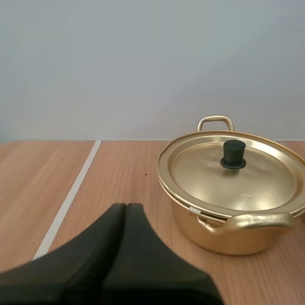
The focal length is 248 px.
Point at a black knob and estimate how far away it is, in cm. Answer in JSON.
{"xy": [233, 154], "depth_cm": 26.0}
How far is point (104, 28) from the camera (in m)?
0.390
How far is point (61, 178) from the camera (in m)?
0.390
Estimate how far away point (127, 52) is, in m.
0.409
